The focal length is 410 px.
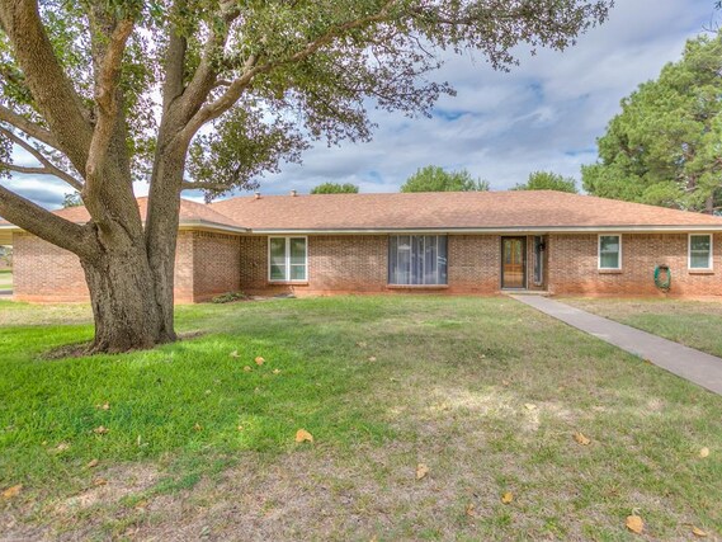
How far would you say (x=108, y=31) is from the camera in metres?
5.67

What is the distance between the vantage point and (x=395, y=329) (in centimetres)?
800

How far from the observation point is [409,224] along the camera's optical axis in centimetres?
1463

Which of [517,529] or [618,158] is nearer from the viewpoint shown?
[517,529]

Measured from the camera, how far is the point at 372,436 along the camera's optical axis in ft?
10.9

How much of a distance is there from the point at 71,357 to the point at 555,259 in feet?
44.8

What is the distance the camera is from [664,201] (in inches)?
902

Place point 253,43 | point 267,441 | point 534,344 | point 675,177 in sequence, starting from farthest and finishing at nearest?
1. point 675,177
2. point 534,344
3. point 253,43
4. point 267,441

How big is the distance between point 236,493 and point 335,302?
977 centimetres

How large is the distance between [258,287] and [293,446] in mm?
12955

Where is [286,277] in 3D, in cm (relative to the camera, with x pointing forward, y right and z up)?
(1562, -279, -24)

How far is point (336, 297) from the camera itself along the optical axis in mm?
14085

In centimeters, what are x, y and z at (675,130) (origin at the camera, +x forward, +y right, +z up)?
(2238, 1752, 783)

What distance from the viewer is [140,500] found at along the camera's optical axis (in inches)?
100

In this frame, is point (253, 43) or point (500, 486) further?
point (253, 43)

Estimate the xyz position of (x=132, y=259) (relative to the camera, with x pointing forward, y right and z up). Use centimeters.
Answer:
(607, -328, 16)

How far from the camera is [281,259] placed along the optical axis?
15.7m

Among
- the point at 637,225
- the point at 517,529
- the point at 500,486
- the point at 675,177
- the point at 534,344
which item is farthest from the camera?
the point at 675,177

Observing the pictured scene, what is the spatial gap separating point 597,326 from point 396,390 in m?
5.84

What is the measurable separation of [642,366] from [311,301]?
29.9 feet

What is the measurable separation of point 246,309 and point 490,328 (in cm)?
657

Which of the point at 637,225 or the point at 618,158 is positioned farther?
the point at 618,158

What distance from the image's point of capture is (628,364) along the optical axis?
532 centimetres
